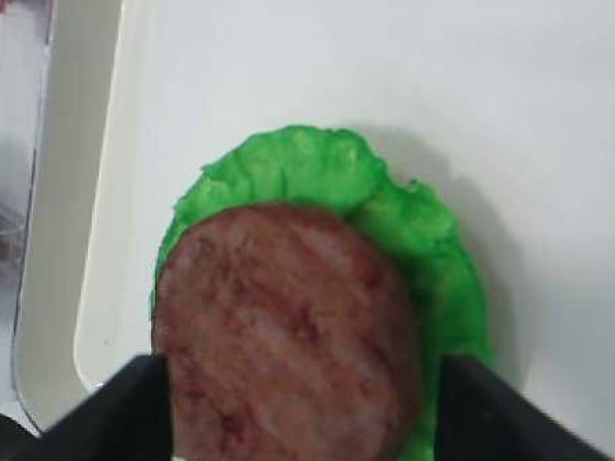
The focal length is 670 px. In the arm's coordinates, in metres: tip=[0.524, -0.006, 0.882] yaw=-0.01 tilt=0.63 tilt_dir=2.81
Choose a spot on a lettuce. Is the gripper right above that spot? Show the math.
Lettuce: at (330, 170)
Where the gripper would land: (448, 316)
Offset right in the image ≈ -0.037 m
Offset up in the image ≈ 0.038 m
Image right, in the arm's axes = (cos(yaw), sin(yaw)) = (cos(-0.01), sin(-0.01)) = (1.000, -0.010)
Image up, in the arm's axes = (-sin(yaw), cos(yaw)) = (0.010, 1.000)
Move = offset right * image right + offset up * image up = -0.037 * (1.000, -0.010) + 0.038 * (0.010, 1.000) = (-0.037, 0.038) m
New position = tip + move = (0.524, -0.006) + (-0.037, 0.038) = (0.487, 0.032) m
Distance to move = sqrt((-0.037)^2 + 0.038^2) = 0.053 m
Lined up (within 0.02 m)? 0.053 >= 0.02, so no
